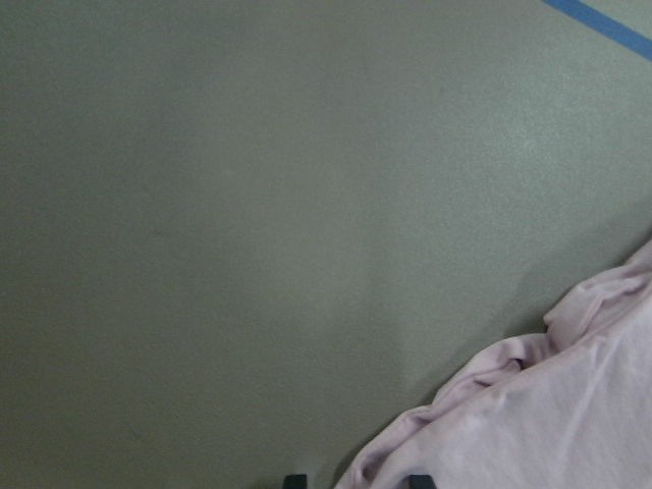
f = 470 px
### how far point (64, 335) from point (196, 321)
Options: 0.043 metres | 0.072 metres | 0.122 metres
0.043 metres

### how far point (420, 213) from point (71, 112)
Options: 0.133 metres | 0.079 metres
0.133 metres

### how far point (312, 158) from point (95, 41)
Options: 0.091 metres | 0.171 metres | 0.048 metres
0.091 metres

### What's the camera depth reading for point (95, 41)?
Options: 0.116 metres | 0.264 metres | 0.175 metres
0.175 metres

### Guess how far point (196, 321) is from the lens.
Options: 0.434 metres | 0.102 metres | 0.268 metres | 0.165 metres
0.165 metres

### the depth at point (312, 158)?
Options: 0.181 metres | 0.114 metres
0.181 metres

